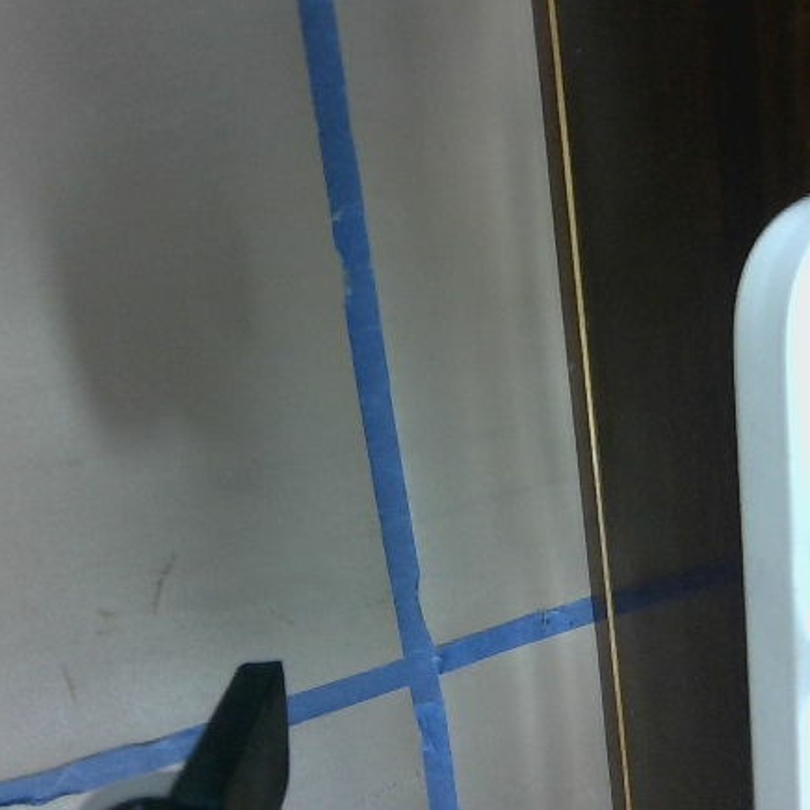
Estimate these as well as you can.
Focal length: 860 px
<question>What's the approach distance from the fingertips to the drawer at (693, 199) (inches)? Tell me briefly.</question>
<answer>About 2.0 inches, forward only.</answer>
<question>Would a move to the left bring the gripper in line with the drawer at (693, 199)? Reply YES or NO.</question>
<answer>NO</answer>
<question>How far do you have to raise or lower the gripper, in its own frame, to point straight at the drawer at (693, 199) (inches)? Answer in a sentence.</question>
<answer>The drawer at (693, 199) is 3.6 inches up.</answer>
